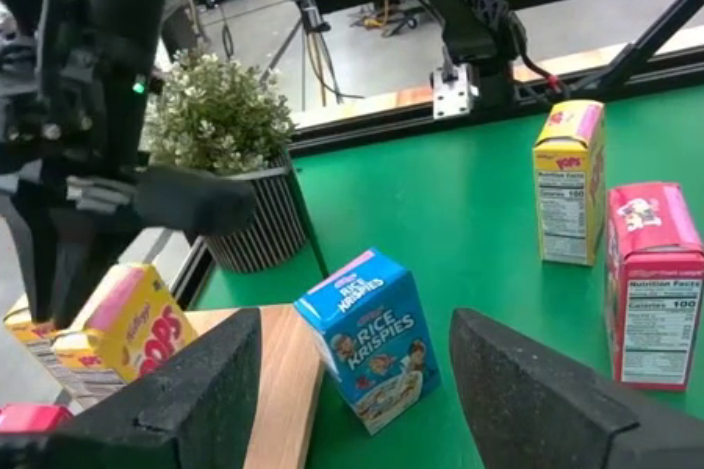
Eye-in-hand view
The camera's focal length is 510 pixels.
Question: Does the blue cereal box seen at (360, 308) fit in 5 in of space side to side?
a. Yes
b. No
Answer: a.

